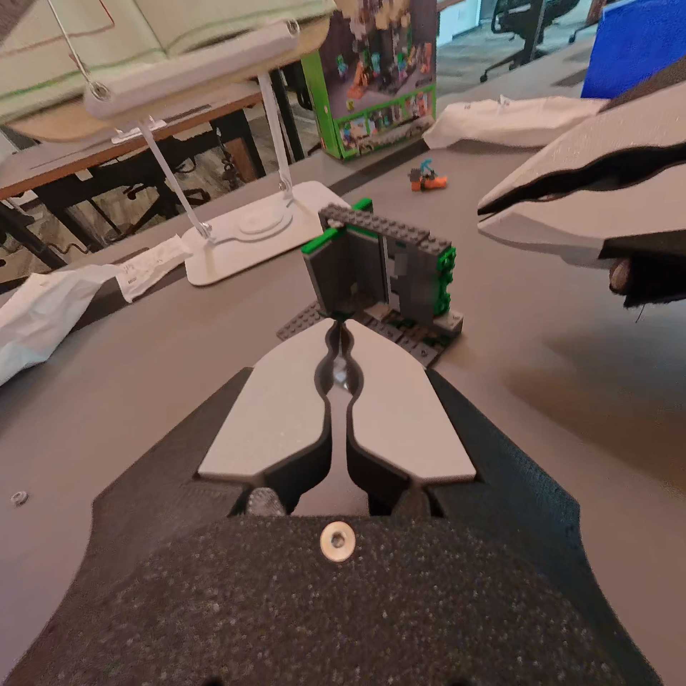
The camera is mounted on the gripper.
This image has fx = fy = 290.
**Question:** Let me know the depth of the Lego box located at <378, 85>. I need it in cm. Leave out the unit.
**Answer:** 44.7

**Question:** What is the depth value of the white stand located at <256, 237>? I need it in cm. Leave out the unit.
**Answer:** 37.1

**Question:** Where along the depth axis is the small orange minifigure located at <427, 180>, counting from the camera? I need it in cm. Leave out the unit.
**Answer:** 37.3

